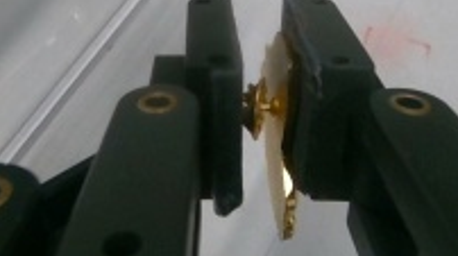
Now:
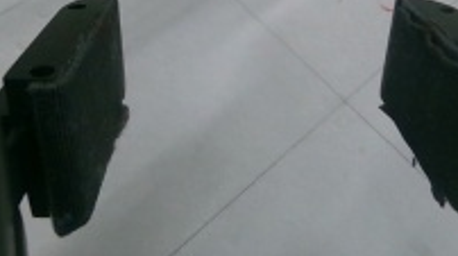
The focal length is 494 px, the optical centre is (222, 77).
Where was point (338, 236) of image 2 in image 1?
out of view
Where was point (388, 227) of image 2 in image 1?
out of view
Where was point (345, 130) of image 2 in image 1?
out of view
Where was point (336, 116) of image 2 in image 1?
out of view
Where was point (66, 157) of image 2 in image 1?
on the gripper
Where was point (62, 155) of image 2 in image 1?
on the gripper
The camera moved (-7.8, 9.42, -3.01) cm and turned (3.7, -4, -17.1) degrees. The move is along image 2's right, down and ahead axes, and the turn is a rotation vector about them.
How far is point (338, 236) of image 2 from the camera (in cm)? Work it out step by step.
Match in image 1: out of view, so can't triangulate
Depth ≈ 13.4 cm
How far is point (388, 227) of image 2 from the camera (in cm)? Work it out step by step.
Match in image 1: out of view, so can't triangulate
Depth ≈ 13.6 cm
